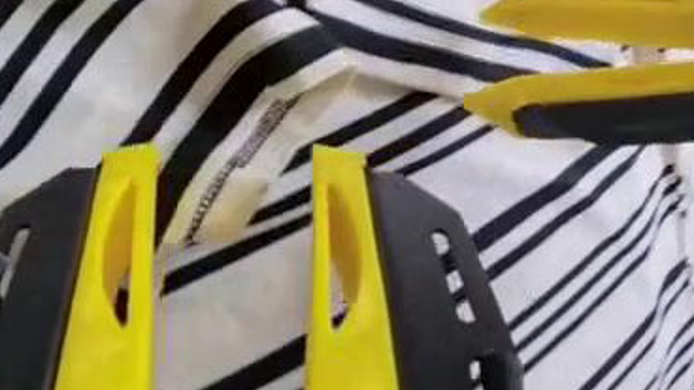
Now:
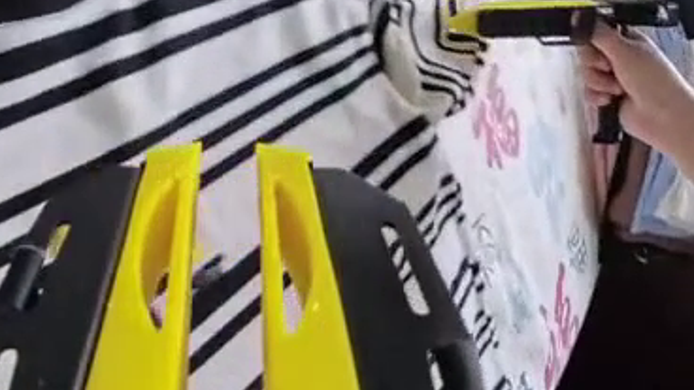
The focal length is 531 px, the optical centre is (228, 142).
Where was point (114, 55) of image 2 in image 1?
out of view
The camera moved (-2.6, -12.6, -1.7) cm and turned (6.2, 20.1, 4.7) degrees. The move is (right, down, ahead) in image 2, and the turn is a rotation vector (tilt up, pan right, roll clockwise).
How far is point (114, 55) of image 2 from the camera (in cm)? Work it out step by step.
In image 1: out of view, so can't triangulate
Depth by eye ≈ 25.4 cm
